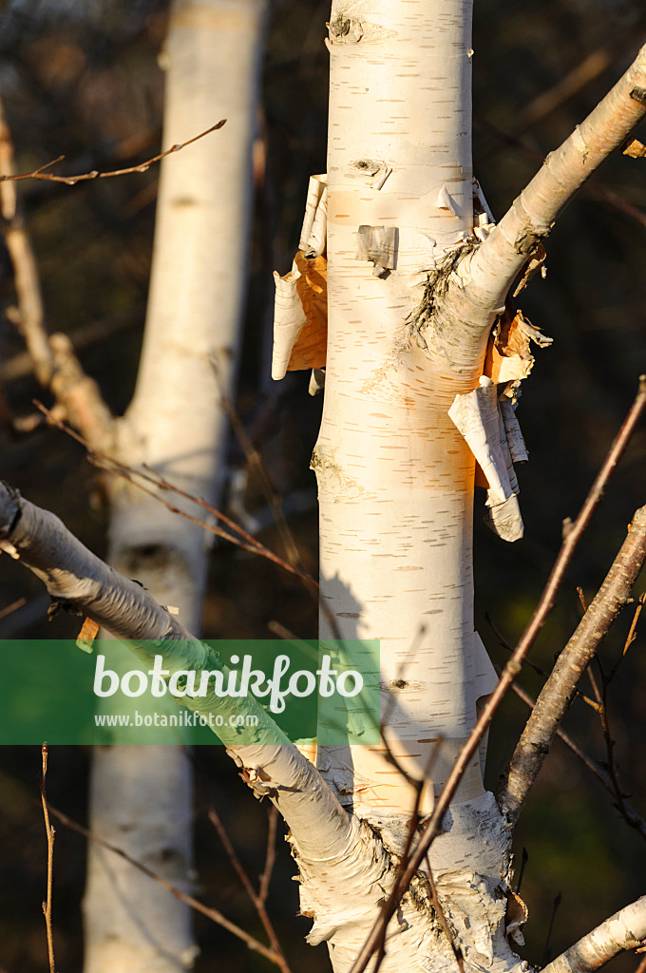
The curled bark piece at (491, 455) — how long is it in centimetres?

10.5

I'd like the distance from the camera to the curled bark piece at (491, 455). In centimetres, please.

76.0

